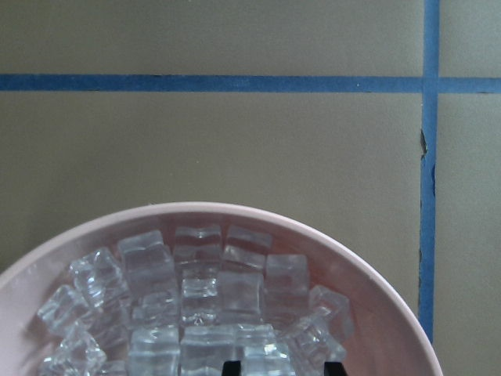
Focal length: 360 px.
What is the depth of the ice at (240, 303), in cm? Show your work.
Actual size: about 2.4 cm
Opposite edges: (240, 273), (240, 323)
Size in the image = 323 - 273 = 50 px
Distance from the camera = focal length * actual size / size in the image = 360 * 2.4 / 50 = 17.3 cm
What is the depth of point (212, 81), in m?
0.22
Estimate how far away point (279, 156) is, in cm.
22.8
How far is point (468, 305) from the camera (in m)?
0.24
